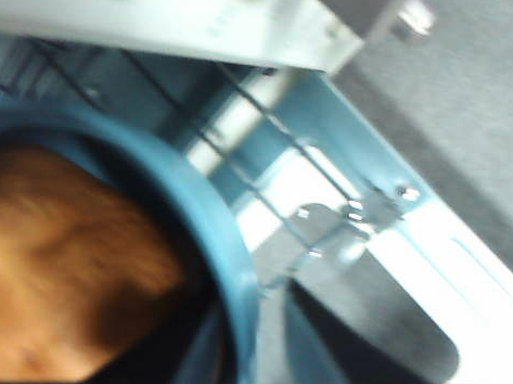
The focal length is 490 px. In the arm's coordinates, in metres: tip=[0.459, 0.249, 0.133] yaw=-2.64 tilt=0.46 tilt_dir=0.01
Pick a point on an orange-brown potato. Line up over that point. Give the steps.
Orange-brown potato: pixel (54, 273)
Spot straight below the gripper: (256, 289)
Error right in the picture ~ -0.041 m
Error up in the picture ~ 0.008 m
Picture right, in the arm's axes = (cos(yaw), sin(yaw)) = (cos(-2.64), sin(-2.64)) = (-0.877, -0.481)
Picture up, in the arm's axes = (-sin(yaw), cos(yaw)) = (0.481, -0.877)
Move = error right * picture right + error up * picture up = -0.041 * (-0.877, -0.481) + 0.008 * (0.481, -0.877) = (0.040, 0.013) m
Target = tip + move = (0.459, 0.249) + (0.040, 0.013) = (0.499, 0.262) m
Distance to move = sqrt(0.040**2 + 0.013**2) = 0.042 m
Lined up to begin with (within 0.02 m)? 0.042 >= 0.02, so no
